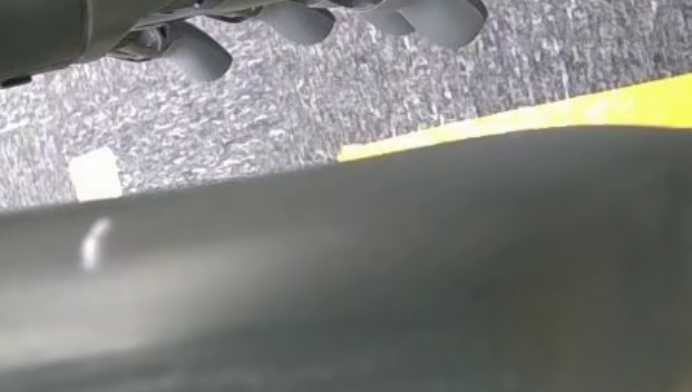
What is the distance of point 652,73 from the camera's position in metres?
0.567

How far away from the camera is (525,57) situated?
2.045ft

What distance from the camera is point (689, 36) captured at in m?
0.547

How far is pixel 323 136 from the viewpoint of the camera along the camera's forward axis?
2.524 ft

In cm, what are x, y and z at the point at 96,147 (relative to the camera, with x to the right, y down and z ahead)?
(-39.2, -7.6, 102.1)

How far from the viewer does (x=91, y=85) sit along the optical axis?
99.4 centimetres

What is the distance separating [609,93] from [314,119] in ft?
1.048

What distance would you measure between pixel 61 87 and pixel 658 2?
2.814 feet

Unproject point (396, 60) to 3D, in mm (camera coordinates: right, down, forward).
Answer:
(50, -140, 698)

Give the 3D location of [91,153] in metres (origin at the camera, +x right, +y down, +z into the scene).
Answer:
(-0.403, -0.067, 1.032)

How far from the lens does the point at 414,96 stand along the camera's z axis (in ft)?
2.279

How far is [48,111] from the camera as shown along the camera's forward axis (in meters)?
1.073

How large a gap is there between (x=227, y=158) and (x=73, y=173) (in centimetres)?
35.7

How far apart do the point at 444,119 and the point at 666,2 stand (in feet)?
0.718

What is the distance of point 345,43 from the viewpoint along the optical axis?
0.727 m

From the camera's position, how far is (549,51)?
2.003 ft
